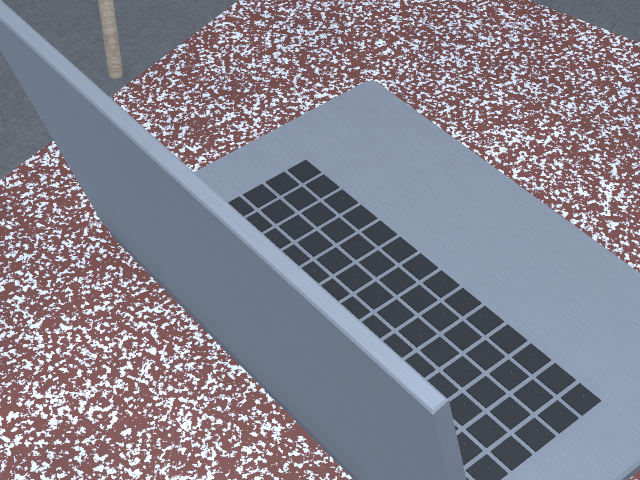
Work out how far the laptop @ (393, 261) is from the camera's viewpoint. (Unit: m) 0.754 m
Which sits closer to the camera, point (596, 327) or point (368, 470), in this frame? point (368, 470)
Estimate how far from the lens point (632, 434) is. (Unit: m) 0.665 m
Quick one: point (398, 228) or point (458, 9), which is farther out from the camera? point (458, 9)
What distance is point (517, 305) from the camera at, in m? 0.730 m
